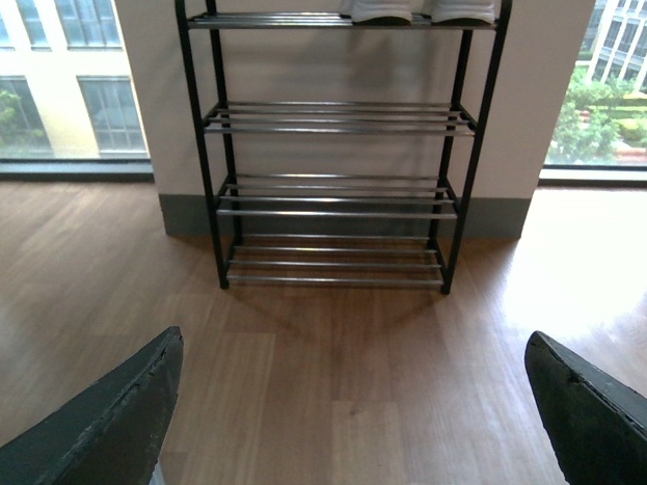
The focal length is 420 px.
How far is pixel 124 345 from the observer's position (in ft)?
2.560

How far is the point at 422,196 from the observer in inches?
42.72

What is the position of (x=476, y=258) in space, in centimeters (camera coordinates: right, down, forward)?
(38.3, 3.9, 103.8)

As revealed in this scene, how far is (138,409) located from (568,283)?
1.062 meters

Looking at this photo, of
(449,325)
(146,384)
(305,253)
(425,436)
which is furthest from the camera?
(305,253)

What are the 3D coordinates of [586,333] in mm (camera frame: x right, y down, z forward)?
(519, 181, 810)

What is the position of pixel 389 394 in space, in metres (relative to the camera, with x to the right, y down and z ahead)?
(0.113, 0.257, 0.696)

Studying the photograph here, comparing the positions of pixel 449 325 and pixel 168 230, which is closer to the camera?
pixel 449 325

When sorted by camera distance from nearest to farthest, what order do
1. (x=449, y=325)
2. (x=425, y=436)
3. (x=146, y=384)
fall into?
1. (x=146, y=384)
2. (x=425, y=436)
3. (x=449, y=325)

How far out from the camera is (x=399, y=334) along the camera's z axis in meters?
0.816

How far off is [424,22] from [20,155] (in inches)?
58.24

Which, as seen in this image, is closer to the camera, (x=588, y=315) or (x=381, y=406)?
(x=381, y=406)

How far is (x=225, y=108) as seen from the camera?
93.0 cm

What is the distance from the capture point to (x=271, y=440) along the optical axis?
24.57 inches

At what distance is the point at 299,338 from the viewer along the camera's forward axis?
2.634 feet

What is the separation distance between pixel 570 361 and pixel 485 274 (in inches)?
37.61

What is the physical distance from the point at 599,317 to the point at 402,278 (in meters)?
0.412

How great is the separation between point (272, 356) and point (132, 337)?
0.283 metres

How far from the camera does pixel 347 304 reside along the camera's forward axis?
890 millimetres

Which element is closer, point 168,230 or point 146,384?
point 146,384

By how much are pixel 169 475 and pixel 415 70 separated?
0.887m

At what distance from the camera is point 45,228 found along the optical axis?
1147mm

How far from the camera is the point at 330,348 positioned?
30.90 inches
